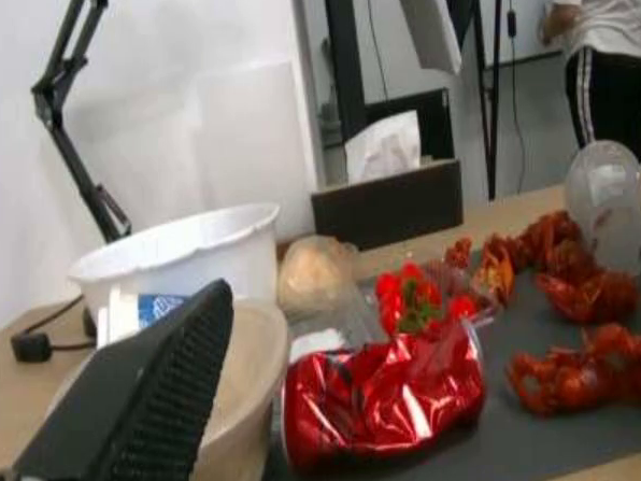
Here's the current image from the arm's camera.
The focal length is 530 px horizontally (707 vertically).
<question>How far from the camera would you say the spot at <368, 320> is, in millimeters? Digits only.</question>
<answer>462</answer>
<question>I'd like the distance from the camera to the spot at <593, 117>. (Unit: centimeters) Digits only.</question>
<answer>206.8</answer>
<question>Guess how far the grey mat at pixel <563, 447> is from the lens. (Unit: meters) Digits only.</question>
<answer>0.296</answer>
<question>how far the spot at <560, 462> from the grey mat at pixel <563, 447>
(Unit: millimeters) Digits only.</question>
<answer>12</answer>
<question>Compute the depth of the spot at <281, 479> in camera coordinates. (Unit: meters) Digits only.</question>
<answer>0.339</answer>
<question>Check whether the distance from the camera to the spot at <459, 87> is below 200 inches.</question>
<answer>yes</answer>
